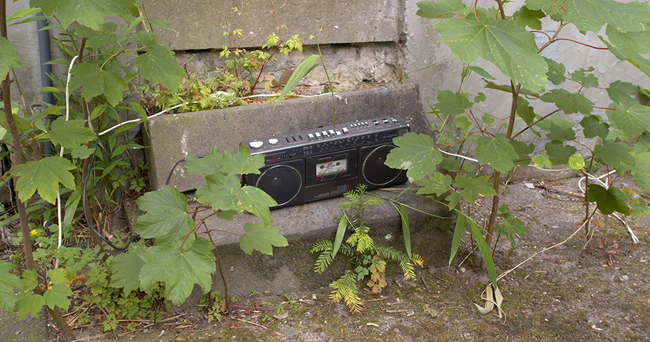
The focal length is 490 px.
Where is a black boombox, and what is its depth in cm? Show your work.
Location: (327, 161)
Endpoints: (243, 179), (409, 129)
Size in the image = sqrt((409 - 243)**2 + (179 - 129)**2) = 173 px
Physical size ~ 44.9 cm
Depth = focal length * physical size / size in the image = 490 * 44.9 / 173 = 127.2 cm
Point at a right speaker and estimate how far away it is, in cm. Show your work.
Location: (378, 167)
Endpoints: (363, 147), (392, 184)
Size in the image = sqrt((392 - 363)**2 + (184 - 147)**2) = 47 px
Physical size ~ 12.6 cm
Depth = focal length * physical size / size in the image = 490 * 12.6 / 47 = 131.4 cm
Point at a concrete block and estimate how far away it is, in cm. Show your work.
Location: (267, 124)
Endpoints: (147, 150), (417, 94)
Size in the image = sqrt((417 - 147)**2 + (150 - 94)**2) = 276 px
Physical size ~ 75.8 cm
Depth = focal length * physical size / size in the image = 490 * 75.8 / 276 = 134.6 cm
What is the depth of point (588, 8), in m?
0.863
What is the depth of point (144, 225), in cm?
92.8
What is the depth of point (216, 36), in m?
1.511
